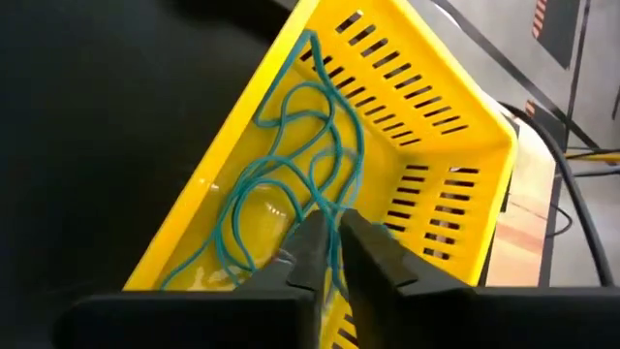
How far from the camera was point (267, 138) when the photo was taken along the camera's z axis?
14.0 cm

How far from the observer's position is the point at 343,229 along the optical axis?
97 millimetres

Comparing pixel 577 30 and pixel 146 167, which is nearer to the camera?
pixel 146 167

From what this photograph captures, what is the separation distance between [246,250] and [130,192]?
0.05 metres

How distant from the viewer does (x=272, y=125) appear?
0.14 m

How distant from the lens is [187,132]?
0.13m

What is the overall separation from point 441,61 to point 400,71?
0.053 ft

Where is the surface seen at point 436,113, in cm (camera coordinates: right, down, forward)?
(5.6, -2.7, 14.0)

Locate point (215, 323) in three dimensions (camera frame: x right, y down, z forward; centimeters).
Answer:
(-1.0, 1.7, 3.6)

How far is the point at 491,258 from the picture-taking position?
0.729 ft

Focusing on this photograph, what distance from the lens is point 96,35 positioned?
11.4cm

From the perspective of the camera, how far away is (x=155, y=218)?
0.400 feet

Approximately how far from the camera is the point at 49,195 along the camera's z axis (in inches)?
4.17

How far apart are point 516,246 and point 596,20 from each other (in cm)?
303.4

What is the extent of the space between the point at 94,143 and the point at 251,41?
0.252 feet

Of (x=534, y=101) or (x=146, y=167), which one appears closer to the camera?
(x=146, y=167)

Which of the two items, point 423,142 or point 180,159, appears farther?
point 423,142
